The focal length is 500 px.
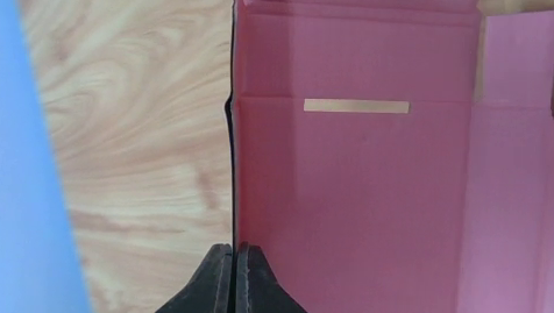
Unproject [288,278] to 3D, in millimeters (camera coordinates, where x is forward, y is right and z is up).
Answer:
(154, 3, -38)

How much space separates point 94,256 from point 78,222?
4.7cm

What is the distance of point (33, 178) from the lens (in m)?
0.60

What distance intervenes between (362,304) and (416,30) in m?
0.09

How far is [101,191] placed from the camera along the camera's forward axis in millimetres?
475

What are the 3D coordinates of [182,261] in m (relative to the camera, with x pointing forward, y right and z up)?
(0.375, -0.073, -0.081)

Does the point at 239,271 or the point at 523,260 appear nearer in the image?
the point at 239,271

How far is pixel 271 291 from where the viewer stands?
0.336ft

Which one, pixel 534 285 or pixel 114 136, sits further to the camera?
pixel 114 136

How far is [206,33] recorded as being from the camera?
0.30 metres

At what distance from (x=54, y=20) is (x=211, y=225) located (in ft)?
0.95

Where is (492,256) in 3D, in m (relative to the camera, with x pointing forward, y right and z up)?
(0.168, 0.071, -0.033)

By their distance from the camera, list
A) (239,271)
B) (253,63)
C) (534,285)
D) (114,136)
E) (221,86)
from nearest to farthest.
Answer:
(239,271)
(253,63)
(534,285)
(221,86)
(114,136)

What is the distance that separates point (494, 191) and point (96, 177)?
1.303 ft

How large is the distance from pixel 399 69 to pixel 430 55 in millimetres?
12

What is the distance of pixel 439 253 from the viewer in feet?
0.55

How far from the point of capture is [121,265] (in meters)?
0.47

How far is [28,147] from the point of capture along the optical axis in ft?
1.96

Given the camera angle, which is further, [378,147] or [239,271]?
[378,147]

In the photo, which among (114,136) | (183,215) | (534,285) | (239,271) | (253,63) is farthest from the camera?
(114,136)

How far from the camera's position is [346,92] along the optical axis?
0.16 meters

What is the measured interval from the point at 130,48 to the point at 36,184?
0.32 meters

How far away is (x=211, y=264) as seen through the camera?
12.1cm
